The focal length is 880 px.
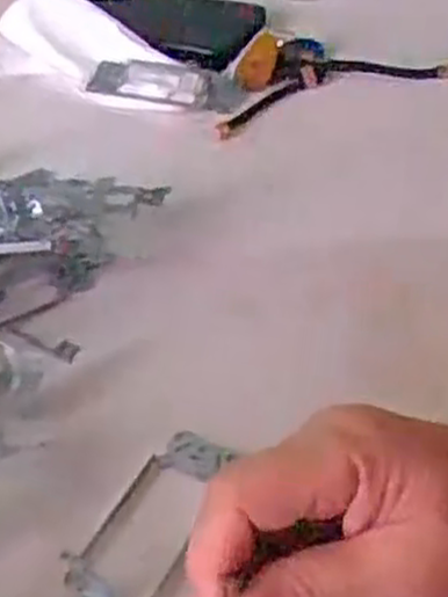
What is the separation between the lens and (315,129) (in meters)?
0.561

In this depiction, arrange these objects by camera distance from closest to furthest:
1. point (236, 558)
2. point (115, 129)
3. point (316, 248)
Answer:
point (236, 558) < point (316, 248) < point (115, 129)

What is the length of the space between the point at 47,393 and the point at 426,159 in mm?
266

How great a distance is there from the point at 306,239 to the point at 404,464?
0.212 meters

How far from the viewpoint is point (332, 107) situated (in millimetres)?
576

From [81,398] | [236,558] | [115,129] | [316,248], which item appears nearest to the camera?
[236,558]

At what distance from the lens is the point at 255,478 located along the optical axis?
0.297m

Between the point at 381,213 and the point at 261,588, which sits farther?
the point at 381,213

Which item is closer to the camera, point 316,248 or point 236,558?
point 236,558

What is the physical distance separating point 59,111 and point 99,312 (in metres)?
0.202

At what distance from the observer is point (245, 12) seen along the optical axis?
0.668m

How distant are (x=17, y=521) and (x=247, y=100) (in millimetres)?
334

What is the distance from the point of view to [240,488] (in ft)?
0.974

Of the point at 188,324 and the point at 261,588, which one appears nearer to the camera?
the point at 261,588

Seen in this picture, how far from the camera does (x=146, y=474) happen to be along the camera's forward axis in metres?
0.381

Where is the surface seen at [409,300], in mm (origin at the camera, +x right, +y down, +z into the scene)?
(93, 1, 464)

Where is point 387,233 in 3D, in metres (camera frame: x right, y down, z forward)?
(0.089, -0.036, 0.500)

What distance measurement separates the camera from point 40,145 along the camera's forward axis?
58.1cm

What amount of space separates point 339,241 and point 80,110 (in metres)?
0.215

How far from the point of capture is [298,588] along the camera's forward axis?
29.3 centimetres

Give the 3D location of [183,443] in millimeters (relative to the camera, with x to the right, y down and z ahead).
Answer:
(-18, 64, 390)

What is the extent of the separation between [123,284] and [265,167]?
0.124 meters

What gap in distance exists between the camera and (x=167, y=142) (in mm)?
561
